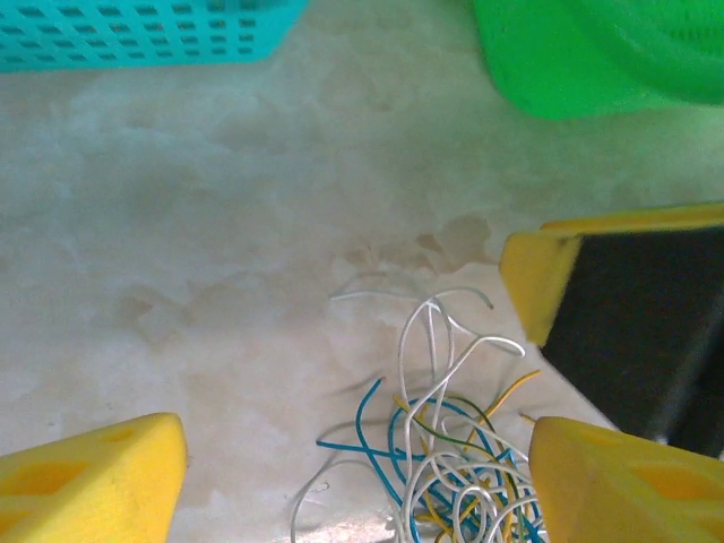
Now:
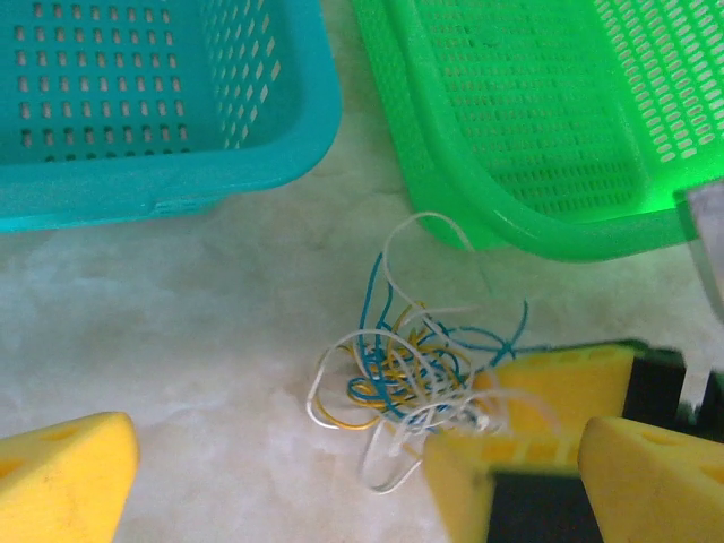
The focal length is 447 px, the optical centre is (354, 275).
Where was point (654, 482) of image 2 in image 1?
on the gripper
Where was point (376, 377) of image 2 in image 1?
moved
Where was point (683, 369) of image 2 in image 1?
moved
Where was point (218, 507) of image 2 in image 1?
[280, 372]
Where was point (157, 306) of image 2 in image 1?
[211, 162]
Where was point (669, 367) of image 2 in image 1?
moved
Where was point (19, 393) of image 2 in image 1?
[73, 245]
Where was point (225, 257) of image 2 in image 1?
[282, 113]
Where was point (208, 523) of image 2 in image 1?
[270, 387]
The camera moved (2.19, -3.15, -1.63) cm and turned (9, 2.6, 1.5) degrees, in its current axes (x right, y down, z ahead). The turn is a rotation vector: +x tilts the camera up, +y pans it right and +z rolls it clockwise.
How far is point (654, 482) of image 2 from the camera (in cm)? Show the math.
Same point in image 1: it moves with the camera, so can't triangulate
Estimated depth ≈ 7.3 cm
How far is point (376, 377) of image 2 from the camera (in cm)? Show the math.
Same point in image 1: it moved, so can't triangulate
Estimated depth ≈ 22.7 cm
